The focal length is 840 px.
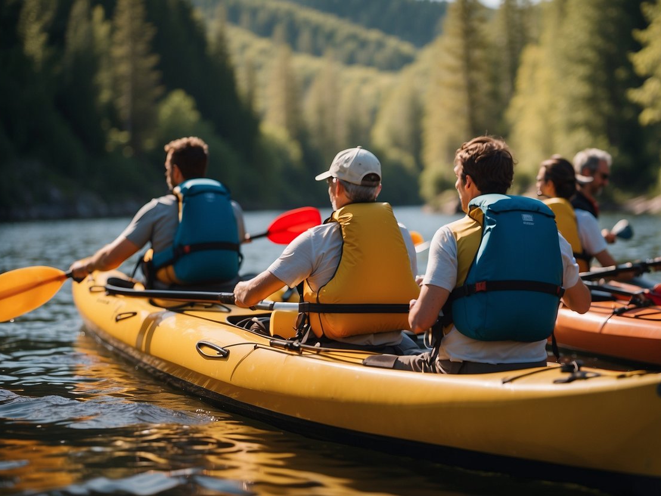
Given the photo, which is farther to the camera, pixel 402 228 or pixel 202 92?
pixel 202 92

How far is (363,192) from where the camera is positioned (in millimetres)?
4310

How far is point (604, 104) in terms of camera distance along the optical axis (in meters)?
31.0

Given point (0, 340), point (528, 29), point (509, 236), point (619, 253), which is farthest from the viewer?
point (528, 29)

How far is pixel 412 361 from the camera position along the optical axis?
4080mm

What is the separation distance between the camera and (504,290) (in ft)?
11.7

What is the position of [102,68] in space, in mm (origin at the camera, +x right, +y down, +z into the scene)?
(-11587, -9093, 42927)

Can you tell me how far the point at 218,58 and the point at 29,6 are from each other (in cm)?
2172

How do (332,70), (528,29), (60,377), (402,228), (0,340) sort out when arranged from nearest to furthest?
(402,228) < (60,377) < (0,340) < (528,29) < (332,70)

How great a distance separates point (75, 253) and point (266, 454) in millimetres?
12721

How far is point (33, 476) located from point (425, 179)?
37.6 metres

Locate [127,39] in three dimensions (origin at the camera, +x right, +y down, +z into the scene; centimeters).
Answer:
(-1074, -1101, 4466)

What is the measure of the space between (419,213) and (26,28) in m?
21.1

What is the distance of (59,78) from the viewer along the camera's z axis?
38909mm

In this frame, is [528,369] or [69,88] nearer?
[528,369]

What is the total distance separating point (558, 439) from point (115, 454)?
2.09m

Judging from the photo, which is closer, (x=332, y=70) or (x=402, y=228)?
(x=402, y=228)

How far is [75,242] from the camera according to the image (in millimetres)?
19041

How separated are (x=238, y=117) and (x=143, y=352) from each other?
52067 mm

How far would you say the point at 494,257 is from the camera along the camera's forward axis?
356 centimetres

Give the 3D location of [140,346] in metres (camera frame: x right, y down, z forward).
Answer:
(-1.36, 0.71, 6.07)

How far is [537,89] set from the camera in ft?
127

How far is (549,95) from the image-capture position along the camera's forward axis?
114ft
